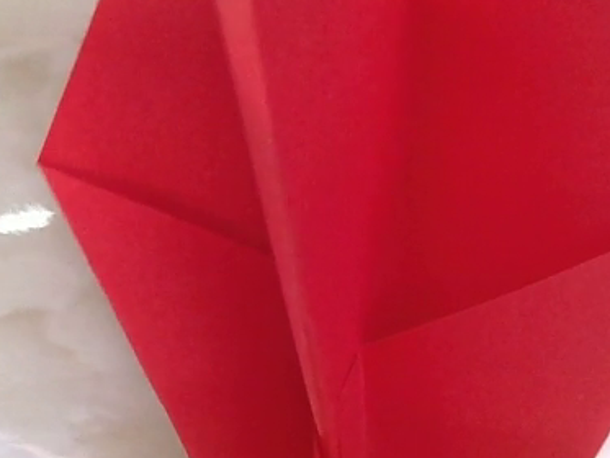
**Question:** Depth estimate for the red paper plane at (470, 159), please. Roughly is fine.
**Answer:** It's about 11 cm away.

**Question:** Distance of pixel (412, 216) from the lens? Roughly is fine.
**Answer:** 11 cm from the camera.

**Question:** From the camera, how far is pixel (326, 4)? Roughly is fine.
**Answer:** Its depth is about 10 cm.

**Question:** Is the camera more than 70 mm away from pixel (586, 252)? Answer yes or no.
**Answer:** Yes

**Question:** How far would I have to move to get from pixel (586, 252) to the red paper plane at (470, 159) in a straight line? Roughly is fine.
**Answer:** approx 3 cm

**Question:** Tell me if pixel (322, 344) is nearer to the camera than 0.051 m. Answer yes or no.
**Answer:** No

